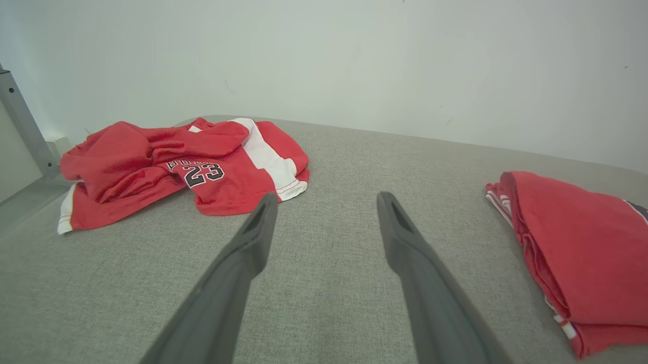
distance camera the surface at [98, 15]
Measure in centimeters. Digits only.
58.0
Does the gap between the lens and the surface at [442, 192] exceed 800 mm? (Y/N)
N
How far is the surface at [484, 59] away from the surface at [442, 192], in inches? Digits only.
18.0
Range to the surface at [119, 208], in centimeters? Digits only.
23.7
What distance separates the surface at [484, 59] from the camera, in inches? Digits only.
22.7
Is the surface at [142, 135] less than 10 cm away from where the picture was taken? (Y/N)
N
